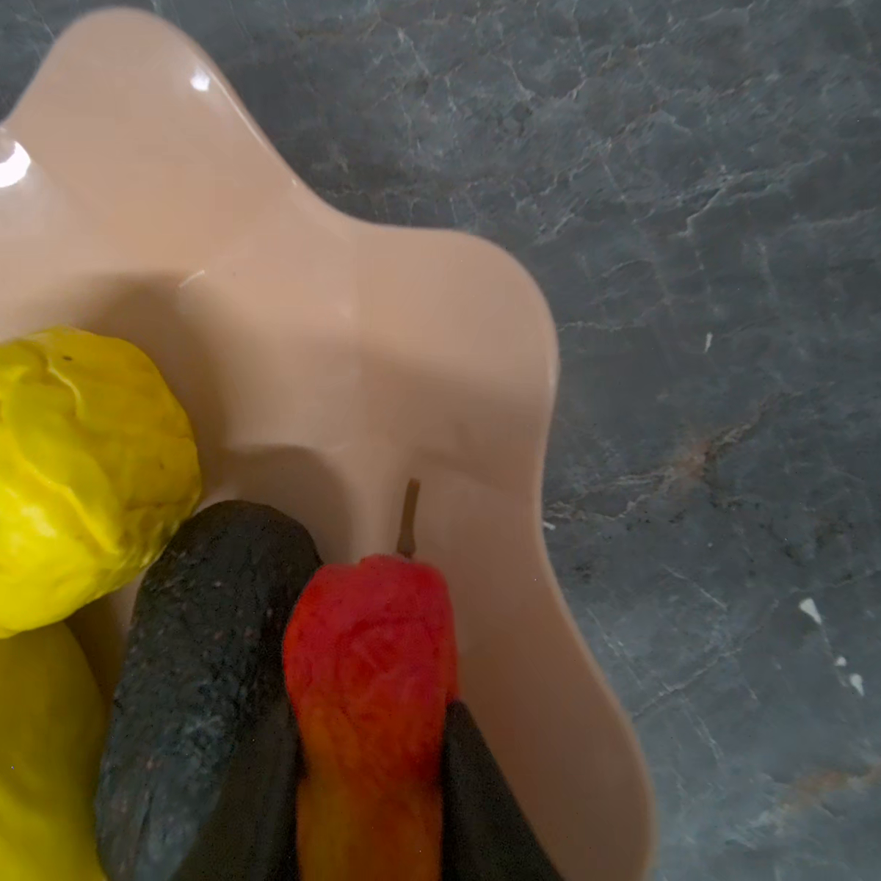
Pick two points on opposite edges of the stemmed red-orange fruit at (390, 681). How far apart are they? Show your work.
Real size ≈ 2.9 cm
Opposite edges: (287, 685), (457, 679)
Size in the image = sqrt((457 - 287)^2 + (685 - 679)^2) = 170 px
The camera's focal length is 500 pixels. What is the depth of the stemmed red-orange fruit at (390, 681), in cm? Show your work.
Depth = focal length * real size / size in the image = 500 * 2.9 / 170 = 8.5 cm
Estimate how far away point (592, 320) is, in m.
0.165
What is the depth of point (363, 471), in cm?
13.9
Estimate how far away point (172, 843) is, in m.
0.097
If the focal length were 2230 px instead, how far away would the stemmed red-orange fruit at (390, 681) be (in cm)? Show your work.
Depth = focal length * real size / size in the image = 2230 * 2.9 / 170 = 38.0 cm
